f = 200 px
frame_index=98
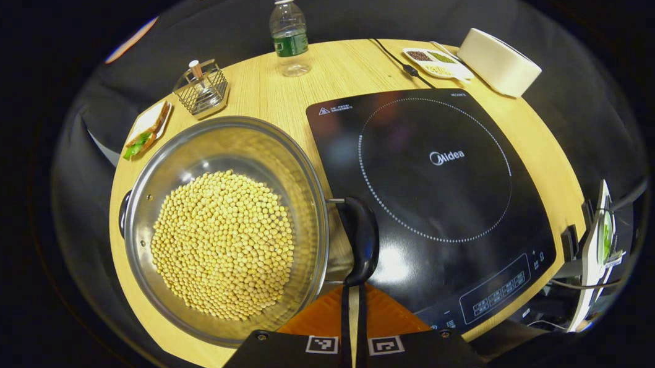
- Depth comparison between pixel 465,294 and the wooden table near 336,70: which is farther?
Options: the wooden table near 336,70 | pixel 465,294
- the wooden table near 336,70
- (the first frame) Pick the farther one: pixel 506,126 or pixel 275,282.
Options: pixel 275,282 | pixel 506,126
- pixel 506,126
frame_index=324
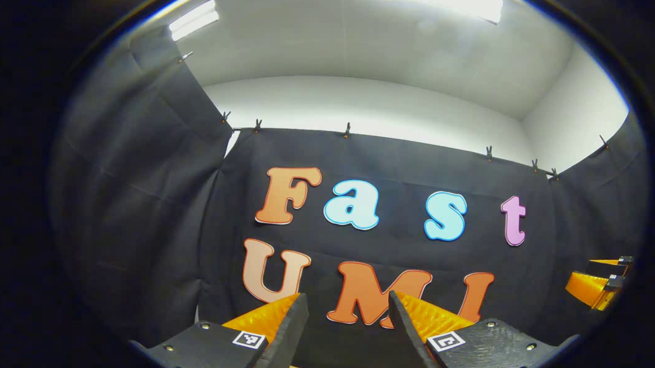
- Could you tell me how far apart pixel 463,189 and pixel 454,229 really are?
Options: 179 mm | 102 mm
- 179 mm
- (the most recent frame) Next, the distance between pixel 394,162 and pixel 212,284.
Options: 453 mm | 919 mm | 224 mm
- 919 mm
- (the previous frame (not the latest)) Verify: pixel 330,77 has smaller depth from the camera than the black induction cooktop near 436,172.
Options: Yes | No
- No
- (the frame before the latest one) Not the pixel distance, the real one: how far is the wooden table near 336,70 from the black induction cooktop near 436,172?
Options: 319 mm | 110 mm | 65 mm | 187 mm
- 319 mm
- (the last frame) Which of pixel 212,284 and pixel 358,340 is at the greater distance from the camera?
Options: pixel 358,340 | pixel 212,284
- pixel 212,284
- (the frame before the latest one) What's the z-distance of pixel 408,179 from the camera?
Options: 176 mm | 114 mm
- 176 mm
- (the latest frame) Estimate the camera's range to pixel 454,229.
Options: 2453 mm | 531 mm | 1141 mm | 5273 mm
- 531 mm
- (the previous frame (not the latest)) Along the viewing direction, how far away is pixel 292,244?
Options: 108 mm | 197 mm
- 197 mm
